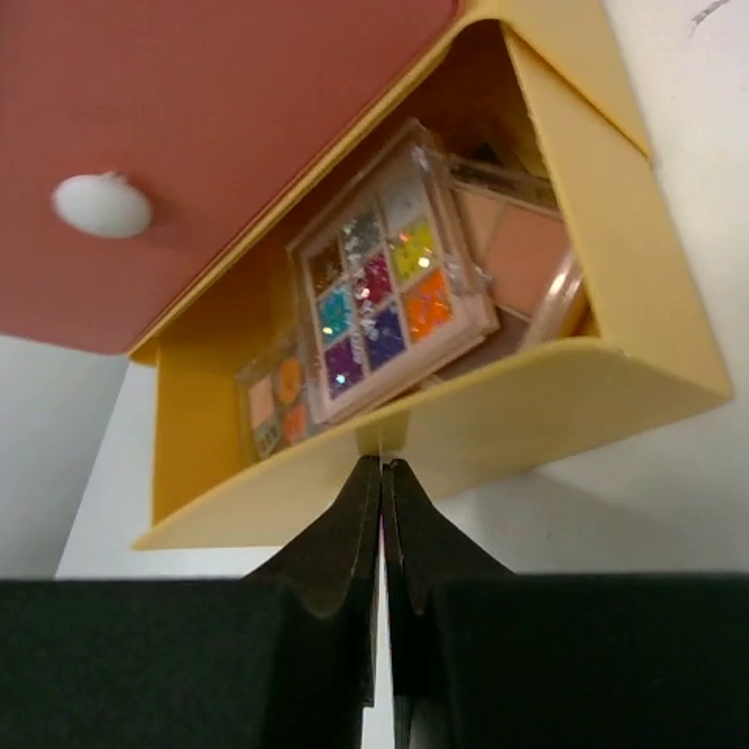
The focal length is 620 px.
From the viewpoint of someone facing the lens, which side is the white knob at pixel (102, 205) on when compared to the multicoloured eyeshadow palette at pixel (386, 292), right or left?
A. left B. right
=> B
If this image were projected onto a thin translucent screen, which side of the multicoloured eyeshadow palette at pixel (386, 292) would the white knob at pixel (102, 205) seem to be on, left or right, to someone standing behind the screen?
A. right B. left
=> A
